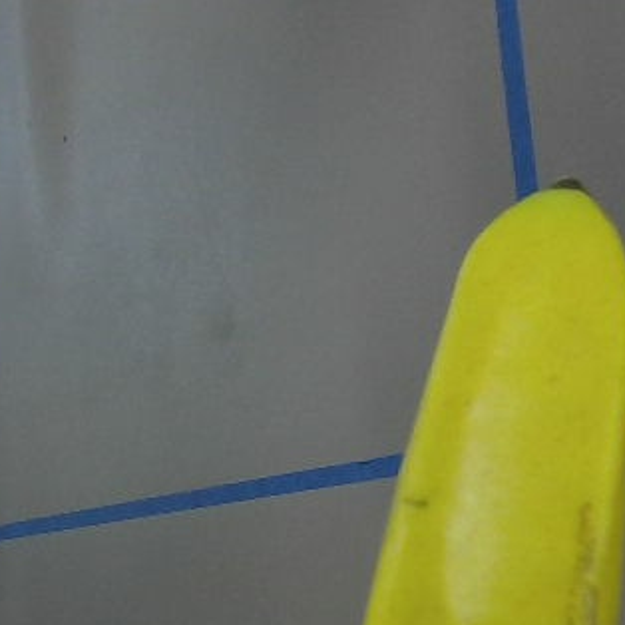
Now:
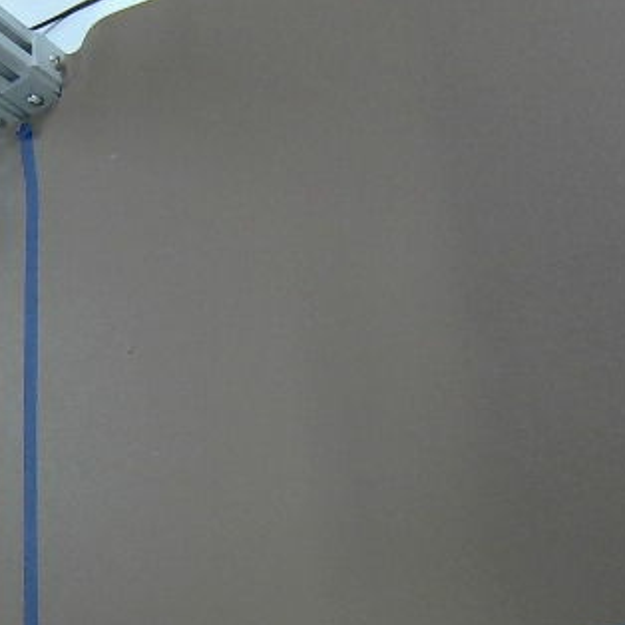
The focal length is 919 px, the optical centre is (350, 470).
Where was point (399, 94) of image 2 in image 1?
out of view
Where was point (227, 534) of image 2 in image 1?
out of view
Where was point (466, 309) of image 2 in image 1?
out of view
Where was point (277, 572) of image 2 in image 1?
out of view
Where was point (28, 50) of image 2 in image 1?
out of view
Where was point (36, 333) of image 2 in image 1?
out of view
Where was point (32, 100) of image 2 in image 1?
out of view
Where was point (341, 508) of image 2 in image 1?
out of view
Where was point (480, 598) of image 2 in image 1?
out of view
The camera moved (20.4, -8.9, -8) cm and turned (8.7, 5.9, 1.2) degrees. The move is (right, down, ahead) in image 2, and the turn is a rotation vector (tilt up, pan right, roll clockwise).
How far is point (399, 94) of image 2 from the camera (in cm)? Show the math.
Same point in image 1: out of view, so can't triangulate
Depth by eye ≈ 43.0 cm
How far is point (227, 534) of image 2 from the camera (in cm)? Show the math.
Same point in image 1: out of view, so can't triangulate
Depth by eye ≈ 42.4 cm
